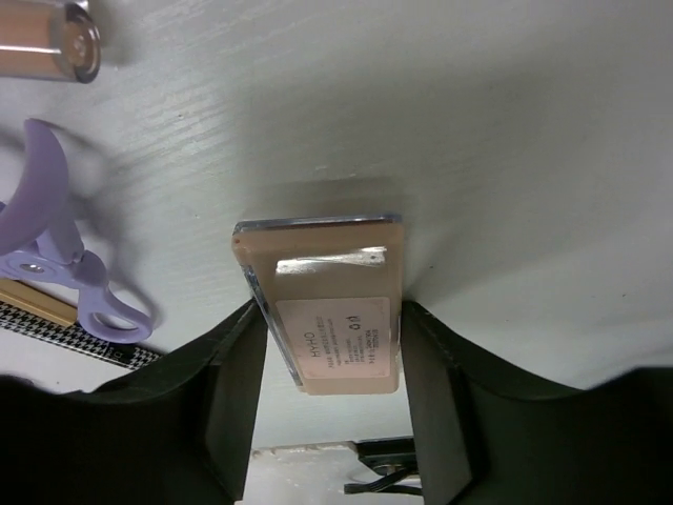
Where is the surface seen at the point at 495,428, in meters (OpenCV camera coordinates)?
(0.022, 0.024, 0.055)

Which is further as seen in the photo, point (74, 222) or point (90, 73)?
point (74, 222)

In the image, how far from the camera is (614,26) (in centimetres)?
7.4

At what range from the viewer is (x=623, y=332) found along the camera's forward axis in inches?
6.30

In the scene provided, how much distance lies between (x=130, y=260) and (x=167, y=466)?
82 mm

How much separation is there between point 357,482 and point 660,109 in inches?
14.57

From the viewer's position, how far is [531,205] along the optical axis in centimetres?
10.9

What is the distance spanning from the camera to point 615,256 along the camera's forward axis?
0.407 ft

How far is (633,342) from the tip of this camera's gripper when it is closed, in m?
0.124

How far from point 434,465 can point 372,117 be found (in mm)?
78

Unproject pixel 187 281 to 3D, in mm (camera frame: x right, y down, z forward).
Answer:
(-48, 10, 137)

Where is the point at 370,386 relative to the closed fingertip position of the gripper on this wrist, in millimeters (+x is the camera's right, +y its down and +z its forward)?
(16, 36, 24)

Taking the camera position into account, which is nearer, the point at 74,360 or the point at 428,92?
the point at 428,92

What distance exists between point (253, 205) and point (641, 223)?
10.6cm

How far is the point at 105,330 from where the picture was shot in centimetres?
16.0

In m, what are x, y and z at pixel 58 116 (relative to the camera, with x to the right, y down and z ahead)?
(-0.060, -0.029, 0.089)

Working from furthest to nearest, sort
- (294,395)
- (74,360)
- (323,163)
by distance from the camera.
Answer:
(294,395)
(74,360)
(323,163)

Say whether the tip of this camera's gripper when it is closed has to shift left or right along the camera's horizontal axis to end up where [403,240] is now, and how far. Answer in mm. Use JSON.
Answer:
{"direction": "right", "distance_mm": 18}

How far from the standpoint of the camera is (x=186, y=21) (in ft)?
0.243

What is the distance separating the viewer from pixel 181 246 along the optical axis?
0.123 meters

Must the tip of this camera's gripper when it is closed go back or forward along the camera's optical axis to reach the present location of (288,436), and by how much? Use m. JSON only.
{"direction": "forward", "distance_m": 0.125}

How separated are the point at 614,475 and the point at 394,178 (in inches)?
2.99

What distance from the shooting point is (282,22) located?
0.243 ft

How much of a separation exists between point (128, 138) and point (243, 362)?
6.1cm

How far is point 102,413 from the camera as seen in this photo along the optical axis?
4.5cm

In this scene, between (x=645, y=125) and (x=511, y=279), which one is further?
(x=511, y=279)

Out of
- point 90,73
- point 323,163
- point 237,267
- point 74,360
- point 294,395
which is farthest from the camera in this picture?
point 294,395
